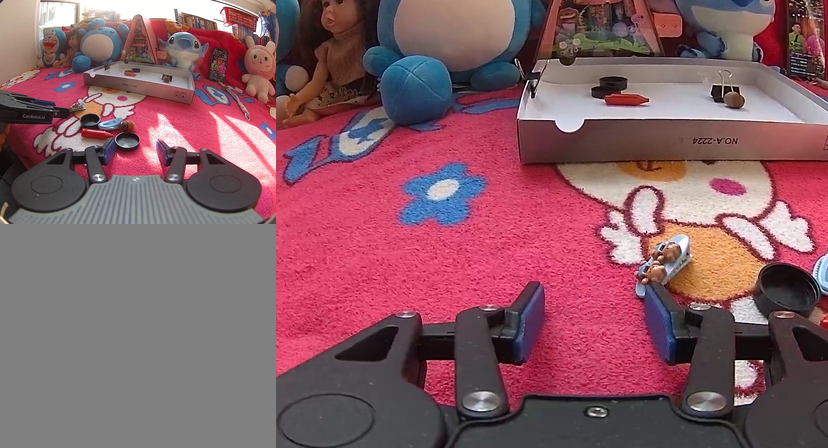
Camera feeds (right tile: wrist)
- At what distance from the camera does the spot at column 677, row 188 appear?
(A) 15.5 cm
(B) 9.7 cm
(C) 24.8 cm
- C
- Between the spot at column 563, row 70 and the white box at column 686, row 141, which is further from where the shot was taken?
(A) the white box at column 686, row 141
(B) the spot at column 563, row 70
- B
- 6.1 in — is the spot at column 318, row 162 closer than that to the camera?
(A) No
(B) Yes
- A
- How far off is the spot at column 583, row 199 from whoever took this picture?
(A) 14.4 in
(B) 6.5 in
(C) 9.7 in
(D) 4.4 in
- C
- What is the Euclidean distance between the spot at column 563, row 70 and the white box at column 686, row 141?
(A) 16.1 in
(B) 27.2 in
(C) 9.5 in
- C
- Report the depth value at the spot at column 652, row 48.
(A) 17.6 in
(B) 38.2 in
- A
